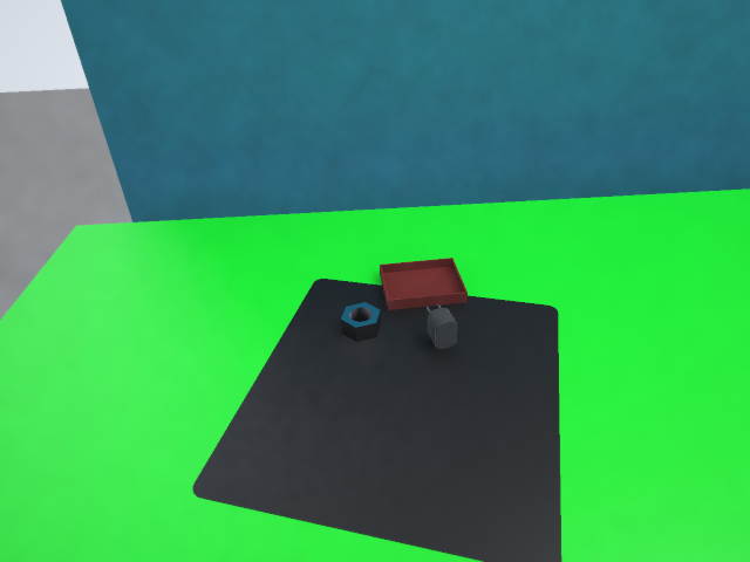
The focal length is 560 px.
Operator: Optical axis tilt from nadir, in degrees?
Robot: 55°
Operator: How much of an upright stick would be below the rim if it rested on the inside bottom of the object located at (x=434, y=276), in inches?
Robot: 0.5 inches
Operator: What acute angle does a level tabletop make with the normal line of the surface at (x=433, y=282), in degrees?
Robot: 90°
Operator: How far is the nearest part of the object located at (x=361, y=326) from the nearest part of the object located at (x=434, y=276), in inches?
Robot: 0.9 inches
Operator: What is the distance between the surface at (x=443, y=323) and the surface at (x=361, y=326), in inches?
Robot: 3.4 inches
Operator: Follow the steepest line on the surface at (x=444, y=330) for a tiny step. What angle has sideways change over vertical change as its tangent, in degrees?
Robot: 1°
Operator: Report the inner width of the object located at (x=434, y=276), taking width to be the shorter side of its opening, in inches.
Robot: 2.8 inches
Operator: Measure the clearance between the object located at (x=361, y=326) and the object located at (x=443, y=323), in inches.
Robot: 1.9 inches
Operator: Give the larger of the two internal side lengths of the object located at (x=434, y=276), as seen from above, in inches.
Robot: 3.5 inches
